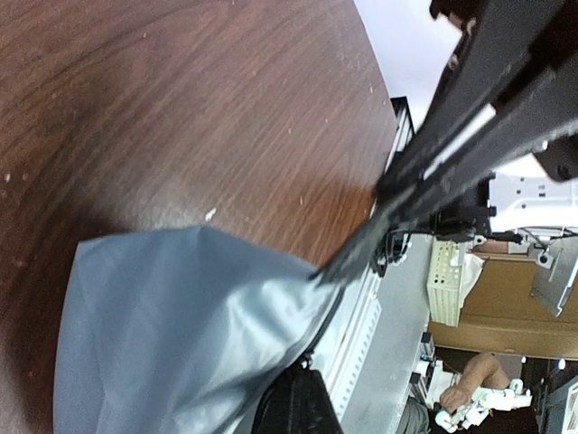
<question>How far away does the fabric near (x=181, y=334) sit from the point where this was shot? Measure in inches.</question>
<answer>3.1in</answer>
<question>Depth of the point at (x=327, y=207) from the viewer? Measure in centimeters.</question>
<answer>28.7cm</answer>
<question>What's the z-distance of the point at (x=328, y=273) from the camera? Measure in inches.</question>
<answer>3.1in</answer>
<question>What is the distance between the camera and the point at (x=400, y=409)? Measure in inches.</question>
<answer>24.5in</answer>
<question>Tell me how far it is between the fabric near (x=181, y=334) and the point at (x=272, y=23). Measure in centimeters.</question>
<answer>23.4cm</answer>
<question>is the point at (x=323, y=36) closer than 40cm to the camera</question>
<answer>yes</answer>
